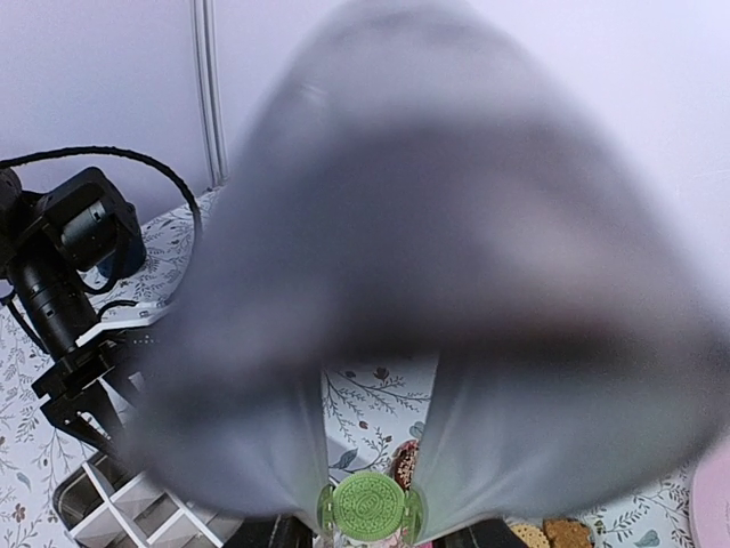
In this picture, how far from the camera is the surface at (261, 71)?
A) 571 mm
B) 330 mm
A
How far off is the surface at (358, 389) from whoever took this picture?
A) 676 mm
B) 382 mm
B
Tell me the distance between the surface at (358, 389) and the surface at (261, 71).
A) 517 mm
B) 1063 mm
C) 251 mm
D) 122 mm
A
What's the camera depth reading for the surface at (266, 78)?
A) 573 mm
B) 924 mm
A
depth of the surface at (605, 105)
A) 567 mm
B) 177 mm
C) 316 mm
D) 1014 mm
C
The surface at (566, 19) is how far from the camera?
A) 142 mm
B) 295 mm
B
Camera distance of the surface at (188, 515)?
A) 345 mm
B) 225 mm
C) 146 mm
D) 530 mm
B
